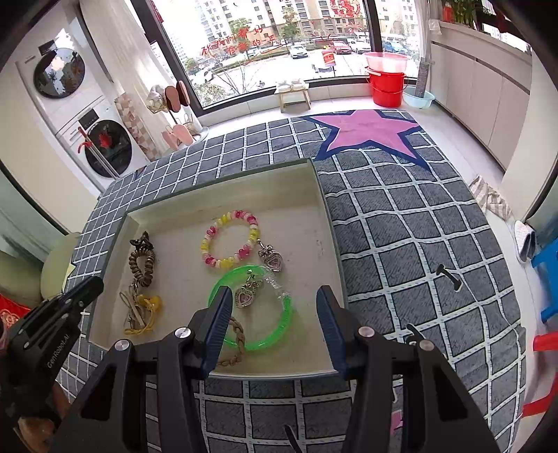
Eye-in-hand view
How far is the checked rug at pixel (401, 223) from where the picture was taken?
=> Approximately 0.19 m.
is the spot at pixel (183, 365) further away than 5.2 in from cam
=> Nope.
